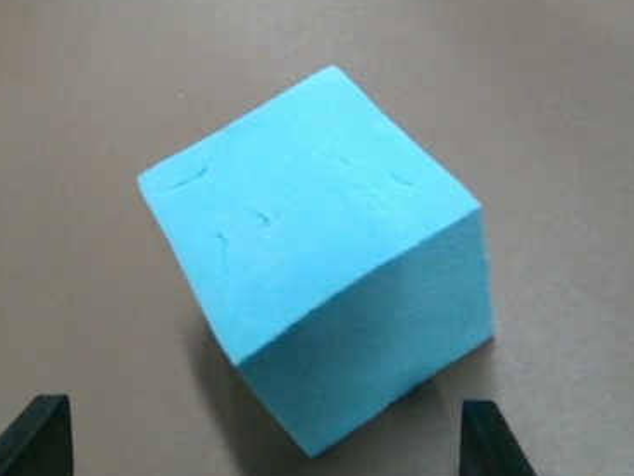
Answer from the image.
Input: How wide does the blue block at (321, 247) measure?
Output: 2.4 inches
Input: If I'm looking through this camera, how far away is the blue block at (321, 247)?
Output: 5.6 inches
